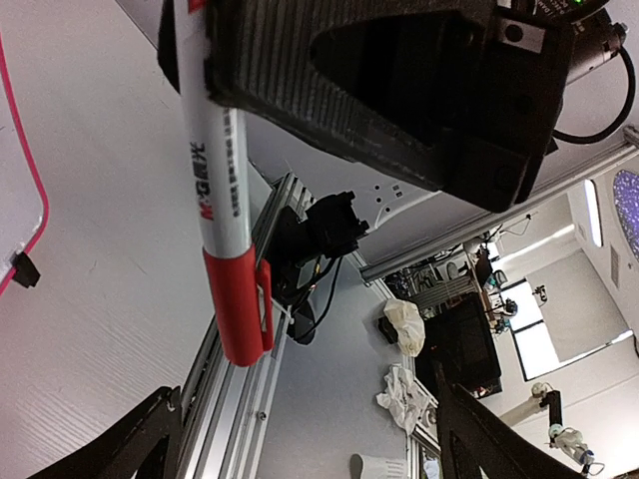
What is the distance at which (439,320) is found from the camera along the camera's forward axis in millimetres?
1746

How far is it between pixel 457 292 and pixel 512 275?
6.834 feet

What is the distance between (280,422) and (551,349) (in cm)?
486.4

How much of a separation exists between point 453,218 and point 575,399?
451.6cm

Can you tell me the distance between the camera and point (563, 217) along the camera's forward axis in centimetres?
390.8

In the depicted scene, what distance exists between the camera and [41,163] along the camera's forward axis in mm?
269

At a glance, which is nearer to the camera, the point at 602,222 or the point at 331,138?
the point at 331,138

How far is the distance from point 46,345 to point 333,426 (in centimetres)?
41.6

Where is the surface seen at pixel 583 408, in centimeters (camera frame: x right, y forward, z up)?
(346.6, 295.1, -221.2)

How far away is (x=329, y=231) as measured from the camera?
1.563ft

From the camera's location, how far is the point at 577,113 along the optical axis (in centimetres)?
49.5

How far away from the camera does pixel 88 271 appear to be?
0.280 meters

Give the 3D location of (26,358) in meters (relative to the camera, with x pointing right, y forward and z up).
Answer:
(-0.228, 0.195, -0.100)

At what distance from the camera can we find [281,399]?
0.412 meters

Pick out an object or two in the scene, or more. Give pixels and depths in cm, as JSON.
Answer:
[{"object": "red cap", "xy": [238, 311], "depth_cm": 7.7}]

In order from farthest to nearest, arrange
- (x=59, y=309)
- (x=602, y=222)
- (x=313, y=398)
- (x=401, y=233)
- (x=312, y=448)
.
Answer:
(x=602, y=222), (x=401, y=233), (x=313, y=398), (x=312, y=448), (x=59, y=309)

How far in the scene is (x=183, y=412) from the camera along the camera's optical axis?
0.300 metres

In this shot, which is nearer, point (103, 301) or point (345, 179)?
point (103, 301)
